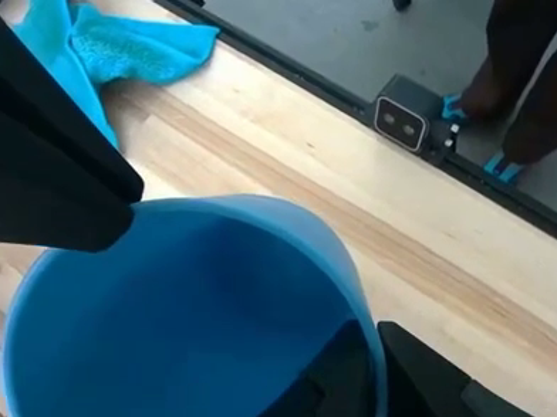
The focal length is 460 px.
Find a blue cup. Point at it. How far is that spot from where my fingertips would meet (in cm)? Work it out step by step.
Where the fingertips would meet: at (370, 340), depth: about 11.0 cm
Blue cup: at (168, 328), depth: about 14.2 cm
Forward = object depth - fingertip depth = 14.2 - 11.0 = 3.2 cm
Right of the fingertips: about -5.9 cm
Down from the fingertips: about 0.2 cm
Total distance = sqrt(forward^2 + right^2 + down^2) = sqrt(3.2^2 + (-5.9)^2 + 0.2^2) = 6.7 cm
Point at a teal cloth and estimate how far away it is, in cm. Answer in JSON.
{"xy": [91, 47], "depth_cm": 40.7}
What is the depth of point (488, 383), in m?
0.336
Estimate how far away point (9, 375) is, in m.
0.093
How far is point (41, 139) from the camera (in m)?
0.070
